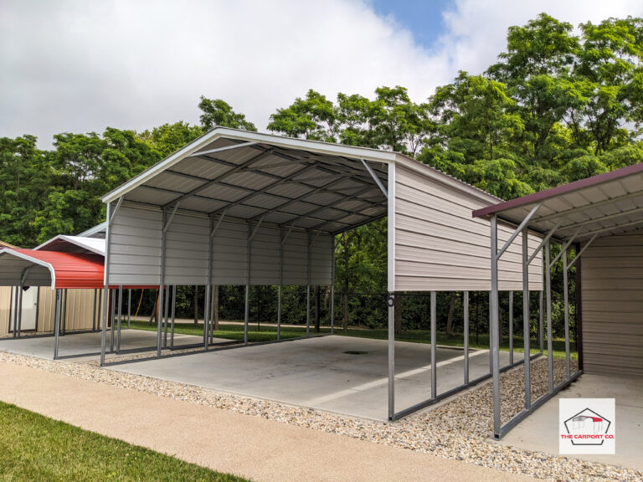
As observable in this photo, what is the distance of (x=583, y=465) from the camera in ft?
15.3

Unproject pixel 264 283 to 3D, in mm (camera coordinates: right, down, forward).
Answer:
(-1729, 1293, 14242)

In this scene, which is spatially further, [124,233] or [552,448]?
[124,233]

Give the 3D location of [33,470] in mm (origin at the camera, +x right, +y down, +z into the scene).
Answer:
(-2810, 2239, 4535)

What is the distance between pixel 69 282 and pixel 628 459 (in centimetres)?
1073

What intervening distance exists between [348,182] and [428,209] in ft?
15.1

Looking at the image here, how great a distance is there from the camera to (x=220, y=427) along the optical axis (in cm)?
587

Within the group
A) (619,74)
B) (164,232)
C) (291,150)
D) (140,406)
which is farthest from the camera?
(619,74)

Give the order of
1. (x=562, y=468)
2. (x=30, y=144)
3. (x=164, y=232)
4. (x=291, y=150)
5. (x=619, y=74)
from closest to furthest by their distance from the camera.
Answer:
(x=562, y=468), (x=291, y=150), (x=164, y=232), (x=619, y=74), (x=30, y=144)

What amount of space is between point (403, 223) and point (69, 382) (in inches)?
263

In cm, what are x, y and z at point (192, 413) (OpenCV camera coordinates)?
(-179, 240, 647)

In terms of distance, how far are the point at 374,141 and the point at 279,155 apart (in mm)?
8226

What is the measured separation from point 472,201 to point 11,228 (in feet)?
83.1

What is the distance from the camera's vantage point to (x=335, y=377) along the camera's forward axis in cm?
922

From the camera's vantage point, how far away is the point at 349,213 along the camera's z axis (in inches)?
587

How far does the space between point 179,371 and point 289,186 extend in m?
5.02

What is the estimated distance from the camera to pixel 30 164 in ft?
85.4

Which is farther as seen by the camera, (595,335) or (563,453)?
(595,335)

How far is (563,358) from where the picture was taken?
1188 centimetres

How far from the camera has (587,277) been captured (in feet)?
31.4

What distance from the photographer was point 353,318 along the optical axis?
20.2 meters

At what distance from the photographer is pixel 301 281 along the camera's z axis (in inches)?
616

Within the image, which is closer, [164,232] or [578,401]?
[578,401]
